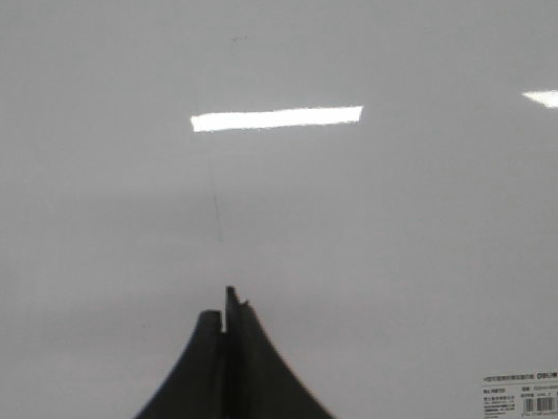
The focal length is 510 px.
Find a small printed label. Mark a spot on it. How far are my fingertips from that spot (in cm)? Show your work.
Where the fingertips would meet: pixel (232, 348), depth ~ 11.7 cm
Small printed label: pixel (529, 394), depth ~ 31.6 cm
Forward = object depth - fingertip depth = 31.6 - 11.7 = 19.9 cm
Right of the fingertips ~ 18.5 cm
Down from the fingertips ~ 8.2 cm
Total distance = sqrt(forward**2 + right**2 + down**2) = sqrt(19.9**2 + 18.5**2 + 8.2**2) = 28.4 cm
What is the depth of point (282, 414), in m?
0.073
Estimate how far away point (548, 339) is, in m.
0.311
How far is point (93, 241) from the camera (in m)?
0.315
